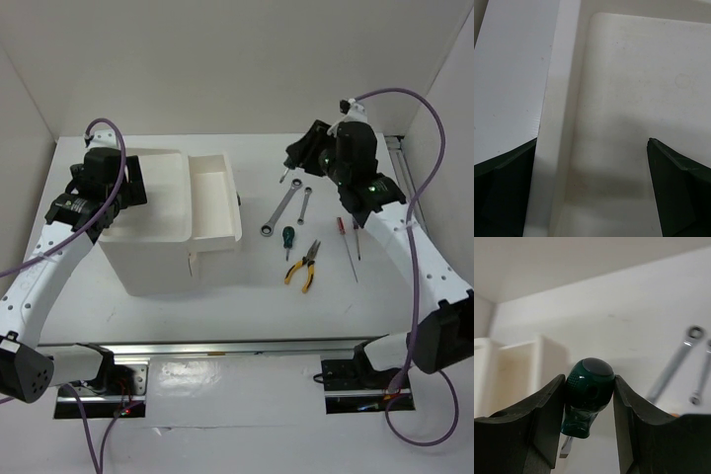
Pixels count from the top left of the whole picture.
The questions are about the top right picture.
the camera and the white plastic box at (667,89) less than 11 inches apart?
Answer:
yes
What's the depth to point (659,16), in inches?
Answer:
about 6.0 inches
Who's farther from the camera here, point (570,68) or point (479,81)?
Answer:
point (479,81)
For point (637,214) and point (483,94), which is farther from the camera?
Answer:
point (483,94)
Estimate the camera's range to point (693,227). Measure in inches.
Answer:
about 2.9 inches
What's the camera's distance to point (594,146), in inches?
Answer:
about 5.7 inches
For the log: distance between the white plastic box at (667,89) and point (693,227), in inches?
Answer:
about 4.0 inches
